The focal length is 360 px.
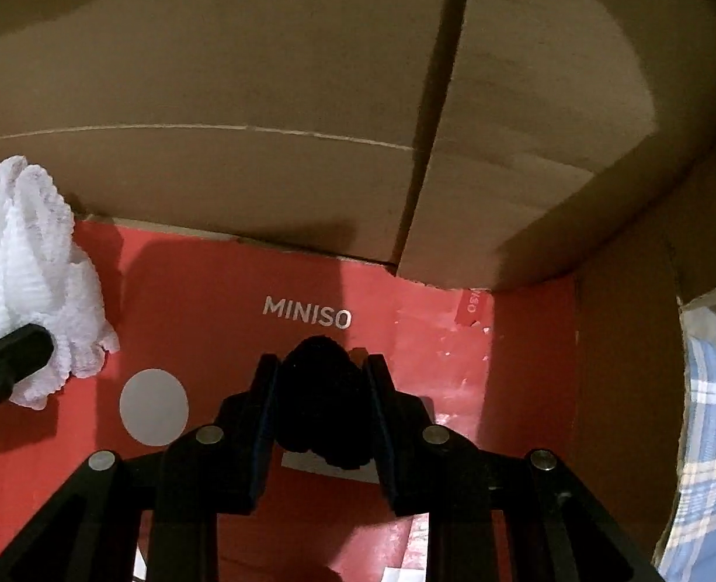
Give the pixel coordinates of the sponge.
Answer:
(7, 276)

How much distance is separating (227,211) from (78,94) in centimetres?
7.1

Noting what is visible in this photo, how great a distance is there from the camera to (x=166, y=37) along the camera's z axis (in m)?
0.057

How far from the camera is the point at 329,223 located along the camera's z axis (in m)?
0.124

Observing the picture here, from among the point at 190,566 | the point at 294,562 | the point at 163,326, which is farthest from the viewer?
the point at 163,326

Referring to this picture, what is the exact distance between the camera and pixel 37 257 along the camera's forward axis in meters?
0.079

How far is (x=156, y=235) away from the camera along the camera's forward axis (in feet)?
0.490

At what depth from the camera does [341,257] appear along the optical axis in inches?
5.83

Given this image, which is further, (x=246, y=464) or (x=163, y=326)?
(x=163, y=326)

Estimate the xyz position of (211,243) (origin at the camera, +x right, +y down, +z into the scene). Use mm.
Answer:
(-65, -21, 149)

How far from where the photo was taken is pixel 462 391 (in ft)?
0.445

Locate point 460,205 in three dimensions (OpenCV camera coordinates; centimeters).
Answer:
(3.0, -2.4, 10.0)

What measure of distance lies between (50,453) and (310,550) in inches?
5.03

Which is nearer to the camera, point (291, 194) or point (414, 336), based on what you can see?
point (291, 194)

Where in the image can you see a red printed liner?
(410,322)

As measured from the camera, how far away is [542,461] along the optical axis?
2.72 inches

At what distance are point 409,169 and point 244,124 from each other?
45 mm

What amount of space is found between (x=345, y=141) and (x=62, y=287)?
104mm

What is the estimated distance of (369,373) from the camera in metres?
0.111
